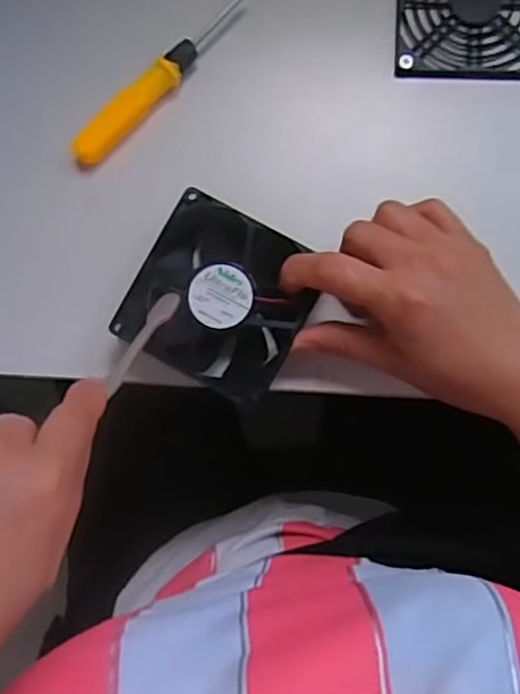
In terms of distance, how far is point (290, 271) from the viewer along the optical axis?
0.343m

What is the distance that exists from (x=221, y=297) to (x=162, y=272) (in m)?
0.047

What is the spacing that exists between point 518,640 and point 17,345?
30.8 centimetres

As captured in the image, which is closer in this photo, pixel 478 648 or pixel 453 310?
pixel 478 648

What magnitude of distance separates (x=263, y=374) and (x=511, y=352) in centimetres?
12.8

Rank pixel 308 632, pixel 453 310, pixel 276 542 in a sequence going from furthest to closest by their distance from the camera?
1. pixel 276 542
2. pixel 453 310
3. pixel 308 632

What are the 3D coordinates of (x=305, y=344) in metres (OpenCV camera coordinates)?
(0.024, -0.001, 0.353)

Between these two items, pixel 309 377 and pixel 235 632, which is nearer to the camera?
pixel 235 632

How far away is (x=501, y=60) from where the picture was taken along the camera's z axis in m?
0.387

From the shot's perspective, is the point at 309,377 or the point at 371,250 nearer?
the point at 371,250

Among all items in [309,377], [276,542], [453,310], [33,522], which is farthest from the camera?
[276,542]

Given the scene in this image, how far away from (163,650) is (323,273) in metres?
0.187

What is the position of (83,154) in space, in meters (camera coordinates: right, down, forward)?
(-0.102, -0.110, 0.380)

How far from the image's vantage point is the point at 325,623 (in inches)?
10.10

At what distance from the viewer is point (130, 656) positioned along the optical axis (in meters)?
0.251

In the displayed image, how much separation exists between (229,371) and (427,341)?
0.374 feet

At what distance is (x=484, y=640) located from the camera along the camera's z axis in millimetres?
236

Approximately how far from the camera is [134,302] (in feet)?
1.191

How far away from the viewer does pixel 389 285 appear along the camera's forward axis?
325 mm

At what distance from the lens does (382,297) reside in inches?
12.71

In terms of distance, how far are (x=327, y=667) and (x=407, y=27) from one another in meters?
0.346

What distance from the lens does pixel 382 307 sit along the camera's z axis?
324 millimetres

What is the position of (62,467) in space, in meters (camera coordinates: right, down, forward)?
(-0.070, 0.043, 0.233)
